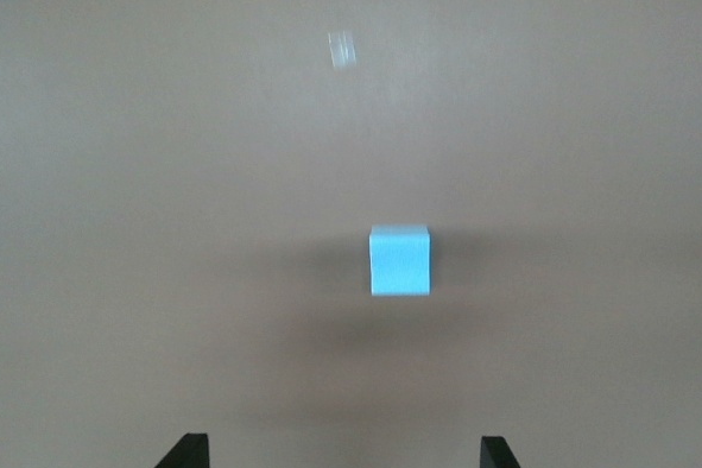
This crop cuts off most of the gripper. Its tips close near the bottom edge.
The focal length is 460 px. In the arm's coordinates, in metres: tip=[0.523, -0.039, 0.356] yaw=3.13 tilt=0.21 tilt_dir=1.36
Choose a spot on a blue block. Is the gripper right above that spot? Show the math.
Blue block: pixel (399, 247)
Going straight down, the gripper lands at: (377, 243)
Offset right in the picture: about 0.022 m
Offset up in the picture: about -0.004 m
Picture right, in the arm's axes = (cos(yaw), sin(yaw)) = (cos(3.13), sin(3.13)) = (-1.000, 0.012)
Picture up, in the arm's axes = (-sin(yaw), cos(yaw)) = (-0.012, -1.000)
Move = offset right * picture right + offset up * picture up = 0.022 * (-1.000, 0.012) + (-0.004) * (-0.012, -1.000) = (-0.022, 0.004) m
Goal = tip + move = (0.523, -0.039) + (-0.022, 0.004) = (0.501, -0.035) m
Length of the move = sqrt((-0.022)^2 + 0.004^2) = 0.022 m
Lined up (within 0.02 m)? 0.022 >= 0.02, so no
